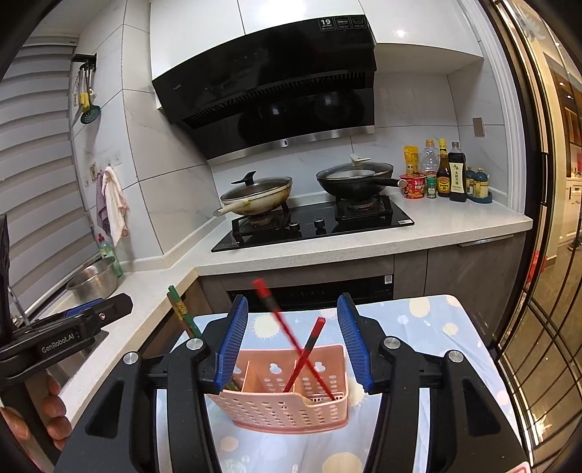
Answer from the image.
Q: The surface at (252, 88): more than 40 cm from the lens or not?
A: Yes
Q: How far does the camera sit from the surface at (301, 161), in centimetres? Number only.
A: 112.0
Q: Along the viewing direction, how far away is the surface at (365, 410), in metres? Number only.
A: 0.263
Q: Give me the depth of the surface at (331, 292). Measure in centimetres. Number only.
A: 73.8
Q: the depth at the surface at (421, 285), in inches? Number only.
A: 26.7
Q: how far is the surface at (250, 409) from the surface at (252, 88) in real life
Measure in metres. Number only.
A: 0.937
